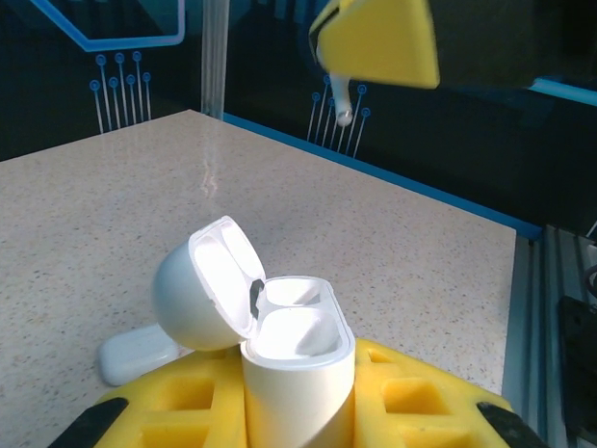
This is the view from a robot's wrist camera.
Estimate the distance that separates the white charging case at 296,373 and pixel 566,134.
About 68.3 centimetres.
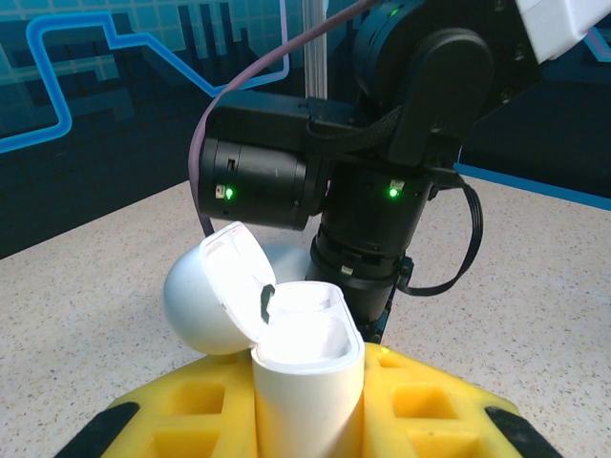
Estimate the distance that separates pixel 15,313 and the charging case at 307,373.
About 51.3 centimetres.
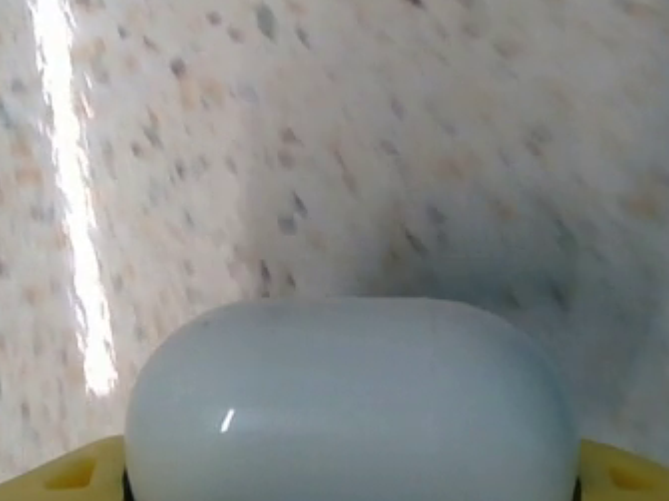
Estimate the distance that separates pixel 654,418 and pixel 350,238.
About 5.7 centimetres.
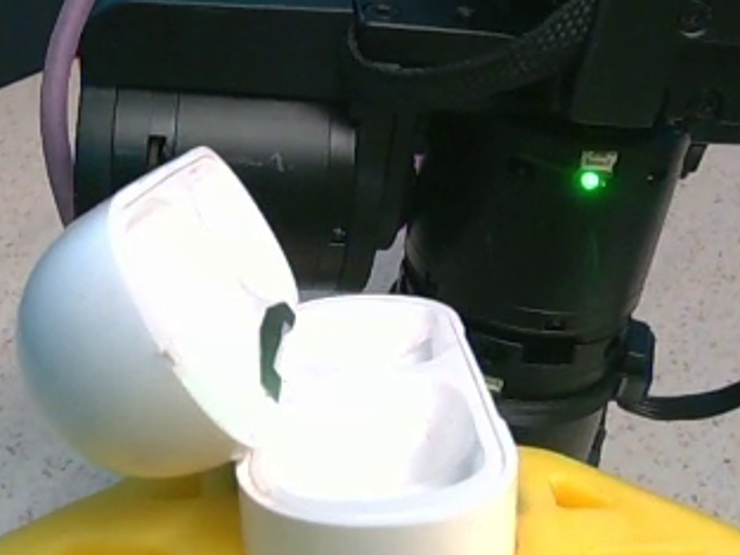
Estimate the distance that separates pixel 667,376 and the white charging case at 374,520.
About 39.0 centimetres.
